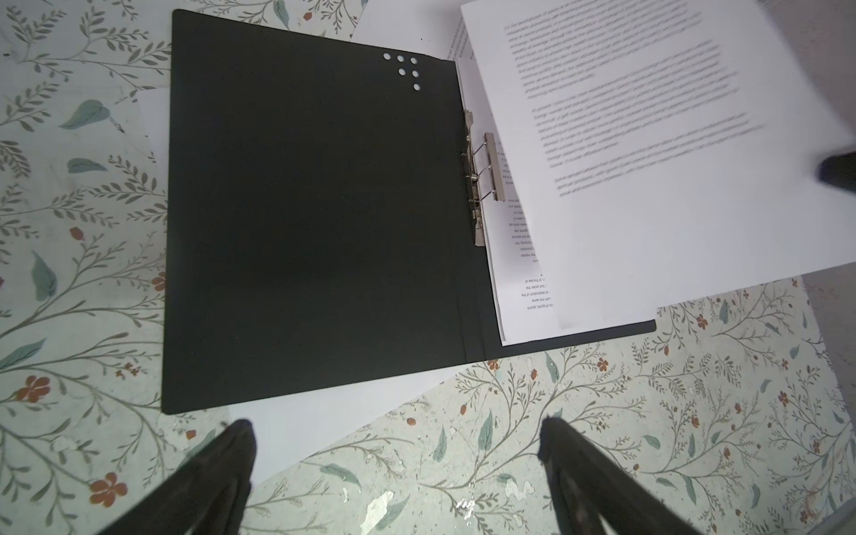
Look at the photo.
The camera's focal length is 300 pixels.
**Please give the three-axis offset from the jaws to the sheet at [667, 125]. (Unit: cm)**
right 18.9, up 7.6, forward 16.4

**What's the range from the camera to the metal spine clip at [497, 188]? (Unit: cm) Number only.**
31.0

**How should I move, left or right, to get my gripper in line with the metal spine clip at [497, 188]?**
right

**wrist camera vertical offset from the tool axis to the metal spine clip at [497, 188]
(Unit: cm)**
up 1.5

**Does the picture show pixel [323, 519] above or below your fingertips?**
below

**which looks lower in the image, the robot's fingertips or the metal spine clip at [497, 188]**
the robot's fingertips

